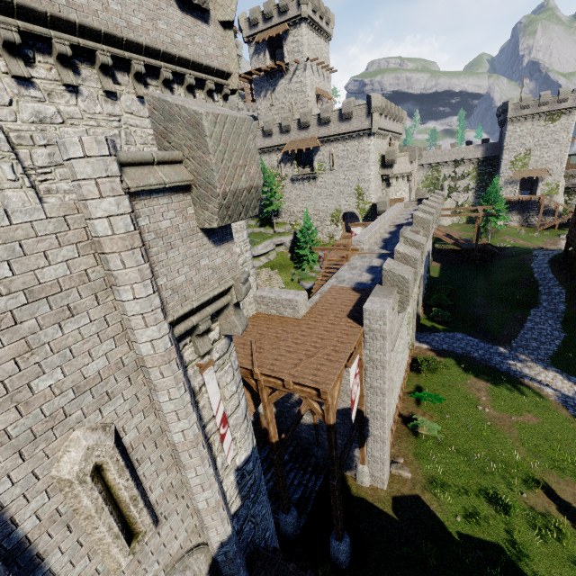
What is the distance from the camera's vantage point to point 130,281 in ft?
13.8

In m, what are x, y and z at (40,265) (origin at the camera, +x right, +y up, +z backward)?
(-3.13, 0.29, -3.65)

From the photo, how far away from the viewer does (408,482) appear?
15625 millimetres

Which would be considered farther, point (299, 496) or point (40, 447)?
point (299, 496)

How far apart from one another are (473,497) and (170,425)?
16958mm

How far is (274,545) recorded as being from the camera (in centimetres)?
1029

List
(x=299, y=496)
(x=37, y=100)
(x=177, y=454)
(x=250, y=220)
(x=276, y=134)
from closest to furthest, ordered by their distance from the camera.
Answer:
(x=177, y=454)
(x=37, y=100)
(x=299, y=496)
(x=276, y=134)
(x=250, y=220)

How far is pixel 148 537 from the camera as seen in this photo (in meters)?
5.23

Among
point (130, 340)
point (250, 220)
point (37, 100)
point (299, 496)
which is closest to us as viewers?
point (130, 340)

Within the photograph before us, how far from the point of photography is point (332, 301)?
14930mm

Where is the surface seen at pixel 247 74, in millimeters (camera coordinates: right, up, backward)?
(-6358, 33932, -45719)

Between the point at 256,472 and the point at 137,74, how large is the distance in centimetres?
1226

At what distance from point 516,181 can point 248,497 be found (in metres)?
71.8

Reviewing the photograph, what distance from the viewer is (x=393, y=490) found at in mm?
15336

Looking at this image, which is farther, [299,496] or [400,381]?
[400,381]

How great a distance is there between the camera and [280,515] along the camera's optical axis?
13758 millimetres

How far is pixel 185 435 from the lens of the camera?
17.6 feet

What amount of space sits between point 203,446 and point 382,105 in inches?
1670

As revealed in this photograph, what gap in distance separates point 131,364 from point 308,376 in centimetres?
620

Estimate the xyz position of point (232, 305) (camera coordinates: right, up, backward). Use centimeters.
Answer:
(-123, -39, -642)

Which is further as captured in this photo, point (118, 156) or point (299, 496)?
point (299, 496)

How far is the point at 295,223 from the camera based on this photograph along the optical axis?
152 feet

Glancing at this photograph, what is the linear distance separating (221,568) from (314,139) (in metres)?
43.1
